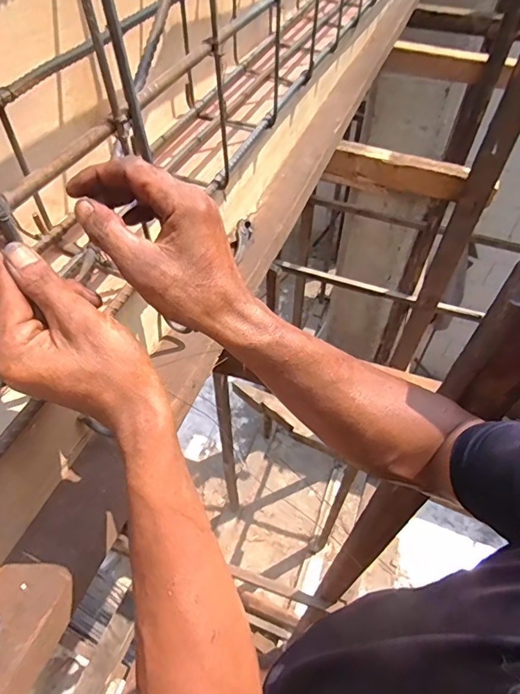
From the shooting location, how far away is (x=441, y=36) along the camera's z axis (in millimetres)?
1697

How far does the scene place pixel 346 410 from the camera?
0.362m

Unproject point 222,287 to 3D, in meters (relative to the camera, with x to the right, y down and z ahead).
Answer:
(-0.026, -0.041, 0.305)

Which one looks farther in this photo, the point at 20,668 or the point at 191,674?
the point at 20,668

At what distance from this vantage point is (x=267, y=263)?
2.369ft

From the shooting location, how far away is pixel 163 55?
2.124ft

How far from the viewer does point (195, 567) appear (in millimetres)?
300

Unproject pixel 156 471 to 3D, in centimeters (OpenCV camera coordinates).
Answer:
(-6.7, 8.1, 29.2)

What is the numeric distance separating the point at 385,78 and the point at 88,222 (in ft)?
7.835

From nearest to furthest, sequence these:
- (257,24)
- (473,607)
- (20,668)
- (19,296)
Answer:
(473,607), (19,296), (20,668), (257,24)

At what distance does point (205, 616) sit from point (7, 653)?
0.205 meters

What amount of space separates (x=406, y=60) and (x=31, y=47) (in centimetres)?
145.9

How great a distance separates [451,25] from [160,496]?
6.851ft

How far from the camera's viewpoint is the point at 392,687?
0.269m

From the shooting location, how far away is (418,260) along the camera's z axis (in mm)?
1861

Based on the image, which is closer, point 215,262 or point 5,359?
point 5,359

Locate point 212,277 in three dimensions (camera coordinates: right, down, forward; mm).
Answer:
(-32, -46, 300)

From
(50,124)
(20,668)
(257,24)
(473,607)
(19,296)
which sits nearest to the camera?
(473,607)

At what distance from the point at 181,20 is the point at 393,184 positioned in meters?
0.583

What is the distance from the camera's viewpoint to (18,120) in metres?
0.476

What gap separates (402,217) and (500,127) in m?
1.940

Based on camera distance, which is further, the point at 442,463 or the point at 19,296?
the point at 442,463

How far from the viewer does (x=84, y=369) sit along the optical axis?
0.904ft
